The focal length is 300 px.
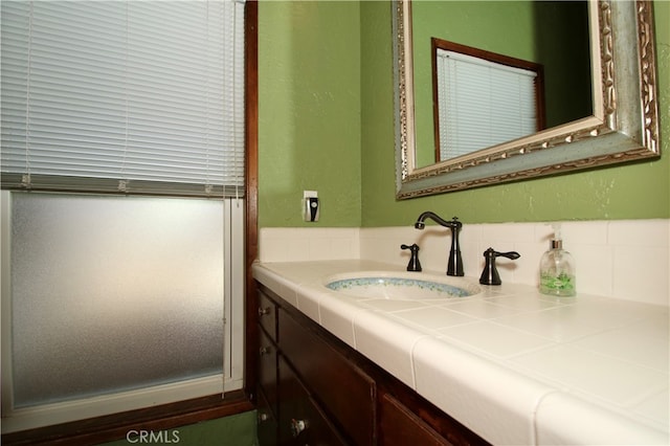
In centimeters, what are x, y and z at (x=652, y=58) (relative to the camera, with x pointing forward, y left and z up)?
(53, -55, 29)

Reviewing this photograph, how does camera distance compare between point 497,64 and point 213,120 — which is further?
point 213,120

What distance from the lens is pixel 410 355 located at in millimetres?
346

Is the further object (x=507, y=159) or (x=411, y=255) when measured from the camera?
(x=411, y=255)

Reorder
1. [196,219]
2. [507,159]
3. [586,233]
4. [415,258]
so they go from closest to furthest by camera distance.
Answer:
[586,233] → [507,159] → [415,258] → [196,219]

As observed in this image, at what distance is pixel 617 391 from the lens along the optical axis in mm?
239

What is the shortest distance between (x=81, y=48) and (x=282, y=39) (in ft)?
2.60

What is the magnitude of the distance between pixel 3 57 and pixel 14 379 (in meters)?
1.13

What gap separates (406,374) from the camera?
354 mm

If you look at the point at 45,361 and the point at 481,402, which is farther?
the point at 45,361

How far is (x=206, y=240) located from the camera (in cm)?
132

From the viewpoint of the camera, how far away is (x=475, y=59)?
948mm

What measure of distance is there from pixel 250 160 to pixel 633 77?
1.21 m

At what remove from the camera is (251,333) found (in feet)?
4.36

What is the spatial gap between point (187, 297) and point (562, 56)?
1.47 m

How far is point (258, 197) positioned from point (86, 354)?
87 cm

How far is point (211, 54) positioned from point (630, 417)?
161cm

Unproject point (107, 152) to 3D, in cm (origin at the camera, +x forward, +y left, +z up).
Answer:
(117, 88, 27)

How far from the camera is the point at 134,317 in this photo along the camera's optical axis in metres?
1.20

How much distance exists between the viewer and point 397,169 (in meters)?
1.22

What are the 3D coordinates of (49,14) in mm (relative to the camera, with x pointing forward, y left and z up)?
(1119, 1058, 775)

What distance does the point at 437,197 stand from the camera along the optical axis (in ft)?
3.35

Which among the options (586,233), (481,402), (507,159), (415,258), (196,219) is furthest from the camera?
(196,219)
